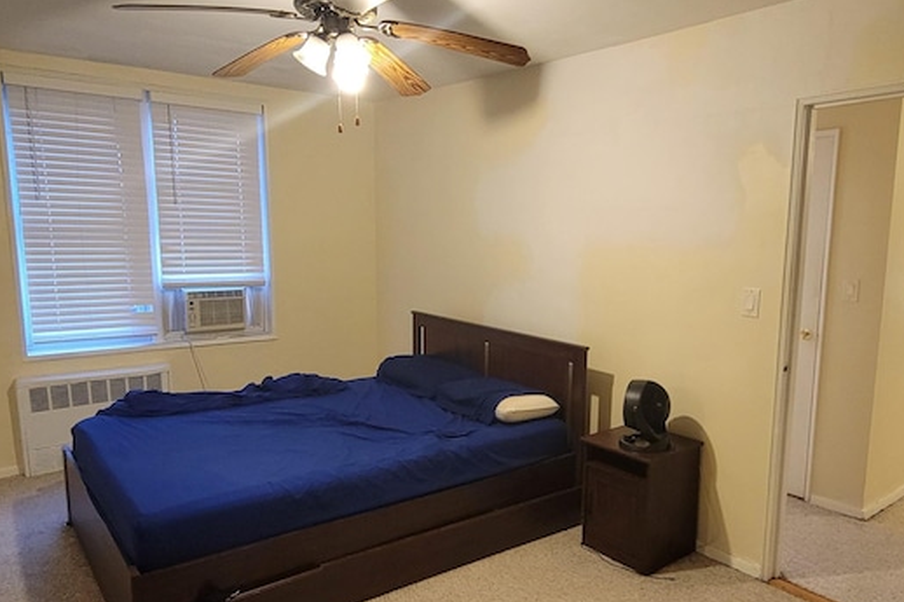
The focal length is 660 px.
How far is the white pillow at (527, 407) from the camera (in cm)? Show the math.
Endpoints: (494, 413), (559, 405)
Real size ≈ 33.8 cm
Size in the image = √((559 - 494)² + (413 - 405)²) = 65 px
Depth = focal length × real size / size in the image = 660 × 33.8 / 65 = 343.2 cm
